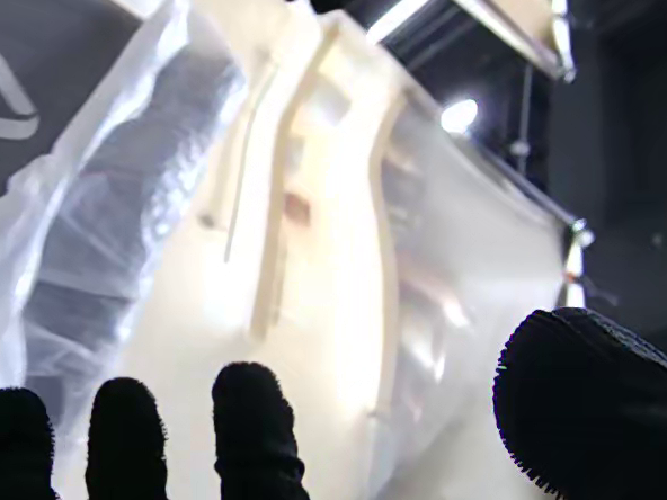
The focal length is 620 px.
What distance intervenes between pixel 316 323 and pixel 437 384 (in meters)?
0.20

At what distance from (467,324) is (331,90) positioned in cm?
44.1

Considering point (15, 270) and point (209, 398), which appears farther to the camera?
point (209, 398)

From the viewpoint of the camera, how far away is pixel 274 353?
719 millimetres

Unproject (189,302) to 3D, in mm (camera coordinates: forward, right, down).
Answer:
(692, -164, 60)

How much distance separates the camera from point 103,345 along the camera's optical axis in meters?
0.20

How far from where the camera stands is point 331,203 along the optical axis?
0.94 metres

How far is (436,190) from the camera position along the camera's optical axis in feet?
3.68

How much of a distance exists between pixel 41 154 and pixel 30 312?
0.07 meters

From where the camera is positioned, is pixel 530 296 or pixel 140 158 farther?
pixel 530 296

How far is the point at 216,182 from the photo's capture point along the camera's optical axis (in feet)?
2.69

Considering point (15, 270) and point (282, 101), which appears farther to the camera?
point (282, 101)

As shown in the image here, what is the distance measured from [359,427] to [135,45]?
0.57 metres

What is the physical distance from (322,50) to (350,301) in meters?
0.50

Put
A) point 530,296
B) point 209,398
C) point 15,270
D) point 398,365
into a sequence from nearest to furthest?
1. point 15,270
2. point 209,398
3. point 398,365
4. point 530,296

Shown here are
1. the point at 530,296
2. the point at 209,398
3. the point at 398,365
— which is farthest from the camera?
the point at 530,296

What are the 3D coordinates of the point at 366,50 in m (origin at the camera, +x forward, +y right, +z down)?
(1.166, 0.050, -0.354)

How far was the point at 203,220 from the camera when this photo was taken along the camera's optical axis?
0.77 m

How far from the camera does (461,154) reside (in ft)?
4.02

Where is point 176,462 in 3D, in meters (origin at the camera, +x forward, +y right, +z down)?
(0.592, -0.155, 0.213)

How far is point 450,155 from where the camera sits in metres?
1.20

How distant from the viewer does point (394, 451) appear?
0.76 meters

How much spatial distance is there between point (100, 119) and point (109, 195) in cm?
3.0
